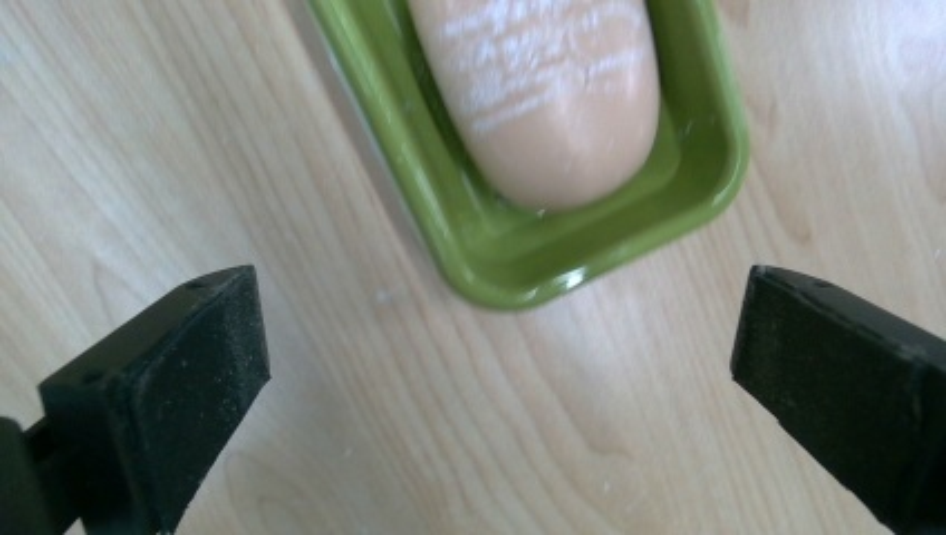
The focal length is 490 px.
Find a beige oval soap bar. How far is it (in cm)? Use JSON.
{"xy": [543, 63], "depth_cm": 11.6}
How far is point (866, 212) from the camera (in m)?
0.176
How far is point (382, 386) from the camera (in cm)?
16.9
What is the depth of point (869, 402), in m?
0.064
